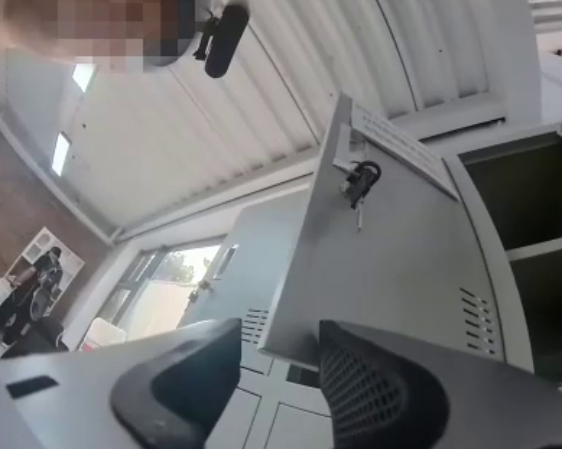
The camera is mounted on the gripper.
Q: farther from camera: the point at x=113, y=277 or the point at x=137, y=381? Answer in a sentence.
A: That's the point at x=113, y=277.
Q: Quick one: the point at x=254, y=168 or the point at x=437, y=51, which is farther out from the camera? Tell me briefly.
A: the point at x=254, y=168
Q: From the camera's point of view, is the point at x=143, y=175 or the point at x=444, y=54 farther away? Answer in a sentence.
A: The point at x=143, y=175 is farther.
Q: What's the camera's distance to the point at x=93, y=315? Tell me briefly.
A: Maybe 2.67 m.
